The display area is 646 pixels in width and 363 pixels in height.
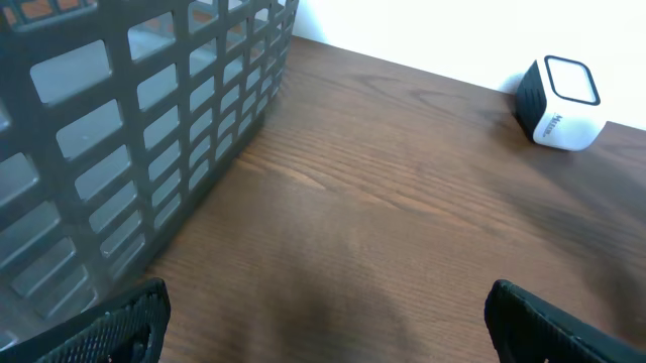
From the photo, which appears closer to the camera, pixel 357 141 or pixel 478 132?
pixel 357 141

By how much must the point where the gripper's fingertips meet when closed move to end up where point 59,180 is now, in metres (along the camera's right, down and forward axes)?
(-0.090, -0.034, 0.015)

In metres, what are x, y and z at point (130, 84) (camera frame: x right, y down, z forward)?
(-0.075, -0.038, 0.125)

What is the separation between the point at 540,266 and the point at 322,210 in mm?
204

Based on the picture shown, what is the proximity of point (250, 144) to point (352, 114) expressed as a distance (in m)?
0.144

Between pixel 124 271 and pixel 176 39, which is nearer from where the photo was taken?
pixel 176 39

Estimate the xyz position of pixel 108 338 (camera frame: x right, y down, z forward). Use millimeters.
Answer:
(-48, 35, 72)

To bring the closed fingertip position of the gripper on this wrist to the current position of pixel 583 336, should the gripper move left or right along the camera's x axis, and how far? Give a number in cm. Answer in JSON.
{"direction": "right", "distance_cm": 5.1}

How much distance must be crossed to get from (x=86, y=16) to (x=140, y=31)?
0.312 meters

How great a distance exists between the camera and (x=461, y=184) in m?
0.358

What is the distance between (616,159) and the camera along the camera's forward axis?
463 millimetres

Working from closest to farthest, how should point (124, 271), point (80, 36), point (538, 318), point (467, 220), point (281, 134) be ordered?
point (538, 318) < point (80, 36) < point (124, 271) < point (467, 220) < point (281, 134)

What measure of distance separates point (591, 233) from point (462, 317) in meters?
0.206

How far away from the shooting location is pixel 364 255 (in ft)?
0.880

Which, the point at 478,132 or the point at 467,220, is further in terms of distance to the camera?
the point at 478,132

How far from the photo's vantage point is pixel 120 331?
0.076 m

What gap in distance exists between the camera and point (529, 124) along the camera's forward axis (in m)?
0.456

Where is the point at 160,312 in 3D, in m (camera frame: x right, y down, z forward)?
(-0.048, 0.038, 0.095)

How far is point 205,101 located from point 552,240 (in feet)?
1.114

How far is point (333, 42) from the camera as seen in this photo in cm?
55.9

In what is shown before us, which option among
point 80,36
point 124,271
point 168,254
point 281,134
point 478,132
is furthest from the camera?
point 478,132

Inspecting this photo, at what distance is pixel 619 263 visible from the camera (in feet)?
1.037

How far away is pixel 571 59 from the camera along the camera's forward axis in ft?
1.526

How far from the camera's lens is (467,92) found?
53.0cm

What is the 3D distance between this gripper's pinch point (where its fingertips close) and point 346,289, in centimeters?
15.6

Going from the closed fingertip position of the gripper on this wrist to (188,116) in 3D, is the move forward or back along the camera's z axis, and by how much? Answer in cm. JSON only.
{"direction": "forward", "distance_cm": 8.2}

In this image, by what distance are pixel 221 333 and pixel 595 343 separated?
197 mm
